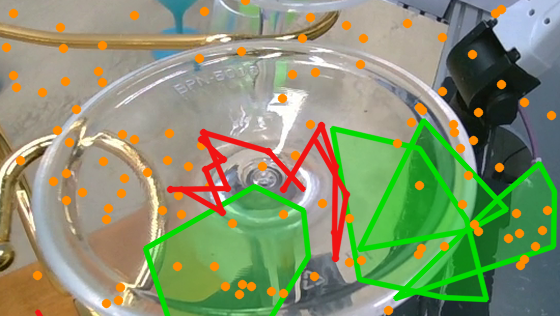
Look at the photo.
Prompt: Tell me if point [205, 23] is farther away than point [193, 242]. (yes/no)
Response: yes

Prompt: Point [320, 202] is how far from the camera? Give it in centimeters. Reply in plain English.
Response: 8.2 centimetres, roughly.

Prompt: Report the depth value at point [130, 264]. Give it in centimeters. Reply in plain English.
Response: About 6.8 centimetres from the camera.

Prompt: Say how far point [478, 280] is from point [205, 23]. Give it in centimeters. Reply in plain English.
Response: Approximately 47.4 centimetres.

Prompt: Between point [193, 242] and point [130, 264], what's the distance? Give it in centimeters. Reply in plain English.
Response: Just about 1.1 centimetres.

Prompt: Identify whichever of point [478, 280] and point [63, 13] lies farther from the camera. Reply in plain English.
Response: Probably point [63, 13].

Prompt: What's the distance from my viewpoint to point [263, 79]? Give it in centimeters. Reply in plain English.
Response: Point [263, 79] sits about 9.8 centimetres away.

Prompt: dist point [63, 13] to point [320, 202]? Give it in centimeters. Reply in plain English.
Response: Around 62.5 centimetres, point to point.

